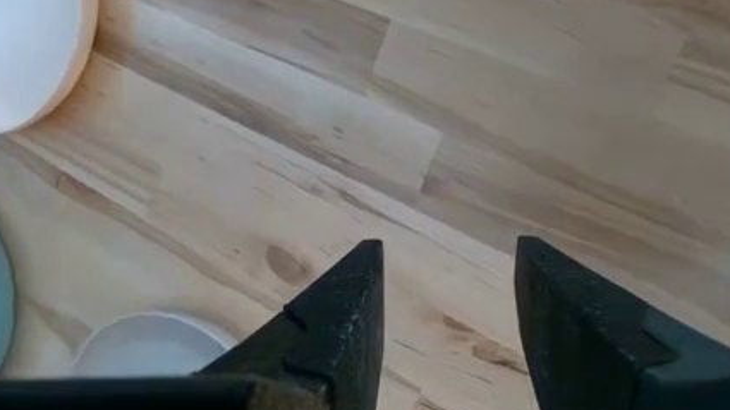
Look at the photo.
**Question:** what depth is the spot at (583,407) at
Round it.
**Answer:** About 0.08 meters from the camera.

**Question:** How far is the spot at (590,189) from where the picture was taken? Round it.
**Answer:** 0.26 meters.

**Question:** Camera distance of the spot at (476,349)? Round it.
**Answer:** Estimated at 0.29 meters.

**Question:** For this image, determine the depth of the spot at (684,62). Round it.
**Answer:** Around 0.24 meters.

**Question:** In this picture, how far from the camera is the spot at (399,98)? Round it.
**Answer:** 0.29 meters from the camera.

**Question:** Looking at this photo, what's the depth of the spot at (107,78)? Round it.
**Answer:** It's 0.38 meters away.

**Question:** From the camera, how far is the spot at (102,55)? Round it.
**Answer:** Close to 0.38 meters.

